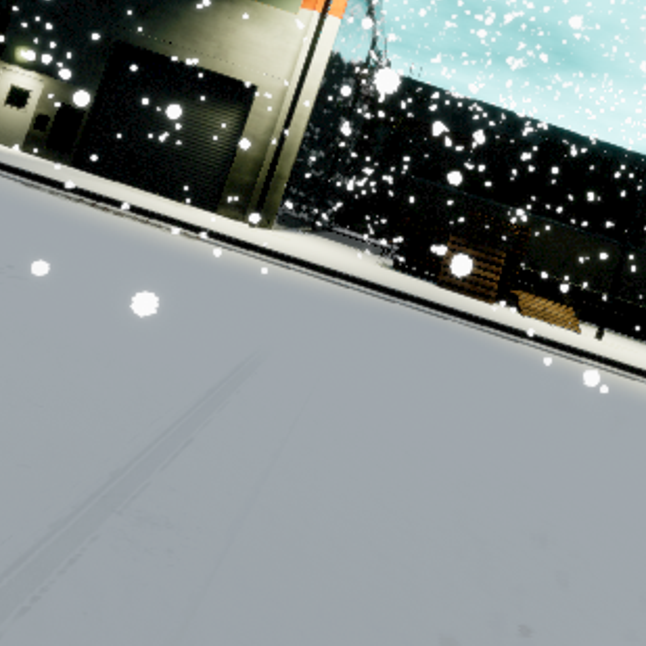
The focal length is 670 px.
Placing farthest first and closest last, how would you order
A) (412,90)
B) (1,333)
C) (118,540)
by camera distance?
1. (412,90)
2. (1,333)
3. (118,540)

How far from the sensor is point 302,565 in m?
3.76

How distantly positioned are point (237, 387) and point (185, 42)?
19133mm

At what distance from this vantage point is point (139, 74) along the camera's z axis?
22.8 m

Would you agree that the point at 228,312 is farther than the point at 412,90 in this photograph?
No

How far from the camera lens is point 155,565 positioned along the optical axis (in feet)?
11.3

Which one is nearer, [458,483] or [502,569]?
[502,569]

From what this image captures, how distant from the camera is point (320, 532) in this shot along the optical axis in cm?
414

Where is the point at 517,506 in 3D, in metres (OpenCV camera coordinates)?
(1.54, 1.39, 5.38)

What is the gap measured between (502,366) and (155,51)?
16982 millimetres

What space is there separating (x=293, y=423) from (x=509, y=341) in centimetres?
1042

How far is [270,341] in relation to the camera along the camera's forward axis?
833 cm

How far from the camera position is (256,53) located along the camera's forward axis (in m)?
21.9

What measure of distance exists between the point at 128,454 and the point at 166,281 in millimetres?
5882

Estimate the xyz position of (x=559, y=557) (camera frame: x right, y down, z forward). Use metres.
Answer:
(1.63, 1.55, 4.71)

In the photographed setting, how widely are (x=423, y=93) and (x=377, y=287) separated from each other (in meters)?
30.1

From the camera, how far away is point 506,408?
28.1 ft

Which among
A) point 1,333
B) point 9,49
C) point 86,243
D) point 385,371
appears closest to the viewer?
point 1,333

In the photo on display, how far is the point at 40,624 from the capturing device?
290 centimetres

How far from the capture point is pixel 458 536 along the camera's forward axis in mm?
4567

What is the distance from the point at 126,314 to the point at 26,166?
12.2m

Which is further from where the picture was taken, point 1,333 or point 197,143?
point 197,143

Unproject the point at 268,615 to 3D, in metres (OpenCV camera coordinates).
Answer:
(-0.20, 1.24, 3.29)
